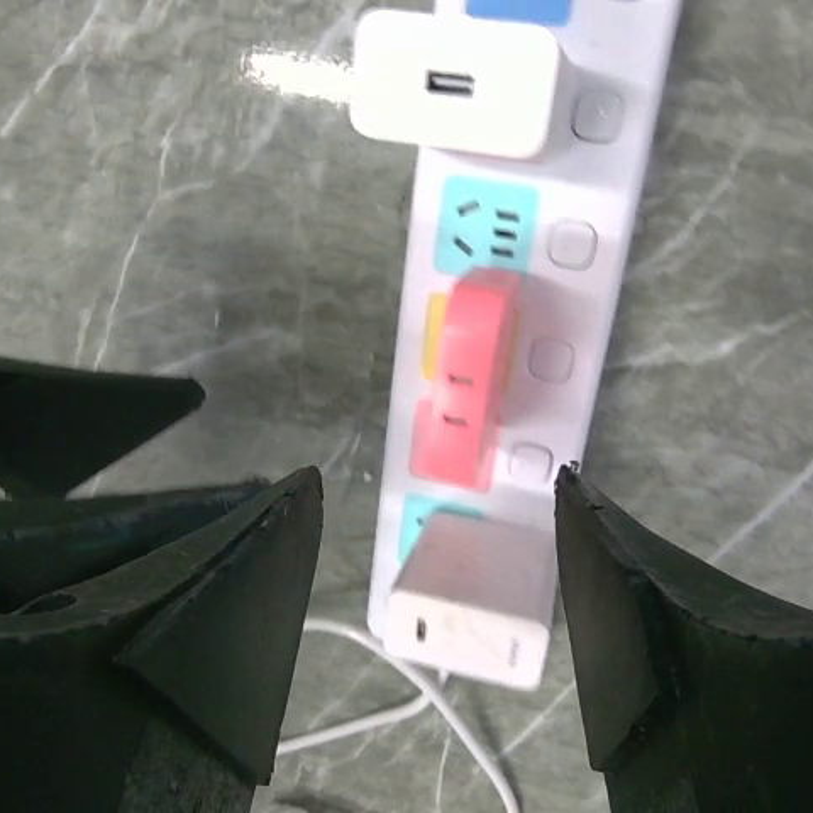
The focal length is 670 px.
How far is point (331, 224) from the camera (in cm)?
27.9
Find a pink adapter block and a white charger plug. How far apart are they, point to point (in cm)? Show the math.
Pink adapter block: pixel (458, 415), depth ≈ 19.8 cm
White charger plug: pixel (470, 610), depth ≈ 21.7 cm
Difference across the image ≈ 6.4 cm
Depth difference = 21.7 - 19.8 = 1.9 cm
Distance = √(difference across the image² + depth difference²) = √(6.4² + 1.9²) = 6.7 cm
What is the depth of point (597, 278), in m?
0.231
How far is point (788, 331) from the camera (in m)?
0.250
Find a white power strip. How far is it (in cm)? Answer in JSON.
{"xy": [544, 219], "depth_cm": 22.9}
